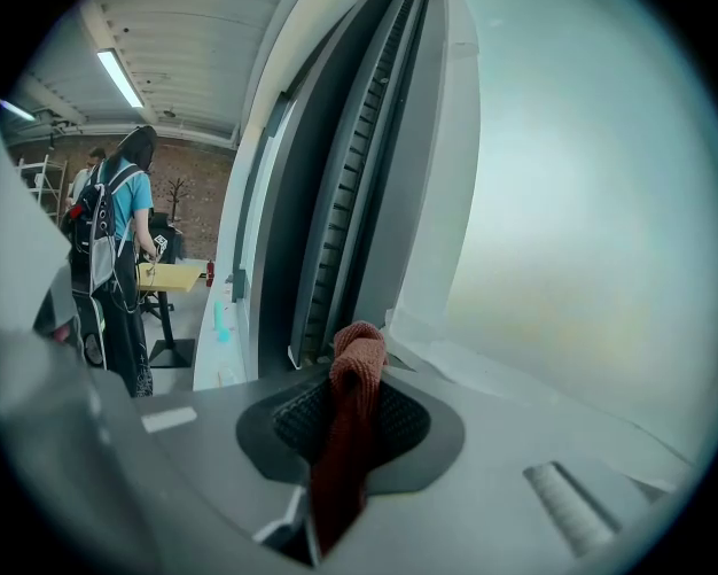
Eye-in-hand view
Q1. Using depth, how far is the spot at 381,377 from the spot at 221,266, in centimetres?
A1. ~270.5 cm

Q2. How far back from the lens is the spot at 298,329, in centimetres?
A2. ~14.0 cm

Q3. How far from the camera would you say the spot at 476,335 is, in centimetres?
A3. ~11.3 cm

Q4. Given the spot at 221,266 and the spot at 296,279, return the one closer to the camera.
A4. The spot at 296,279

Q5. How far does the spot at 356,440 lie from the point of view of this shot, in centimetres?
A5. ~8.1 cm

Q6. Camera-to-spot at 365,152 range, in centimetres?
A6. ~10.8 cm

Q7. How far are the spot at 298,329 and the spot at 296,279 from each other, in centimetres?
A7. ~4.3 cm

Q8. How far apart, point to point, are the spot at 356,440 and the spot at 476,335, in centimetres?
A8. ~10.8 cm

